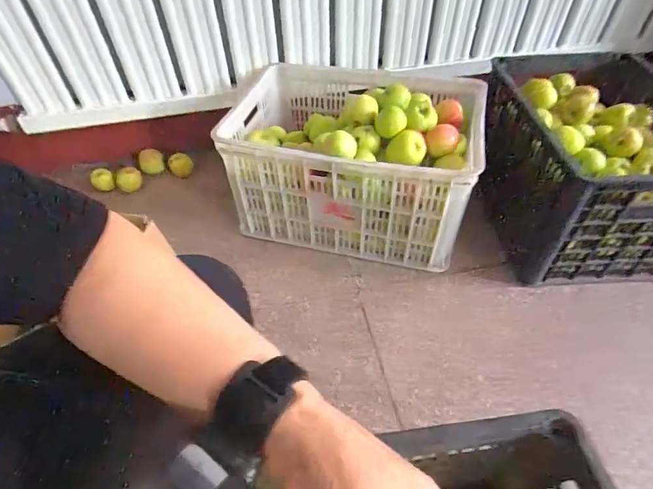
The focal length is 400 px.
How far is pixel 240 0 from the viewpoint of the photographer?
4.686ft

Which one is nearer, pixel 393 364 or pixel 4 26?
pixel 393 364

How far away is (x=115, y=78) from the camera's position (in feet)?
3.403

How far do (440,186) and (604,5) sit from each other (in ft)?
2.956

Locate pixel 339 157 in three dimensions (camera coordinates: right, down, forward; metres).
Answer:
(0.023, -0.163, 0.753)

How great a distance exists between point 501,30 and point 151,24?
39.48 inches

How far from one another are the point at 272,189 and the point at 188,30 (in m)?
0.609

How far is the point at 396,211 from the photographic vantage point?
81.2 centimetres

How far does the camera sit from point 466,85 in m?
0.963

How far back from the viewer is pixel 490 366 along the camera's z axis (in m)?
0.757

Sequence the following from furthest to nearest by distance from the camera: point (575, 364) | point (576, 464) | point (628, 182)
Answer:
point (575, 364), point (628, 182), point (576, 464)

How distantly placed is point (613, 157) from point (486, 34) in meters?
0.618

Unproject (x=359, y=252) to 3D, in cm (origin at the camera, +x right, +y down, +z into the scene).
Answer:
(7.8, 1.9, 93.5)

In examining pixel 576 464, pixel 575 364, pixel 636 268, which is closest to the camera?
pixel 576 464

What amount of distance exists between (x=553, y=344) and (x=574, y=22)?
94.3 cm

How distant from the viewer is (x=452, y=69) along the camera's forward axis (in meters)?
1.116

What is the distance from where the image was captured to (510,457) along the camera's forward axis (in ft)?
1.359

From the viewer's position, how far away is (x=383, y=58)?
152.8 centimetres

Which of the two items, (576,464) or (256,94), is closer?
(576,464)

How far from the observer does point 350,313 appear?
0.846m

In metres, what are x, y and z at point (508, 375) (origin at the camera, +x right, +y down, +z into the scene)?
(0.339, 0.245, 0.745)

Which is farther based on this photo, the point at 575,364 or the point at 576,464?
the point at 575,364

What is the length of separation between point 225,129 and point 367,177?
0.327 m
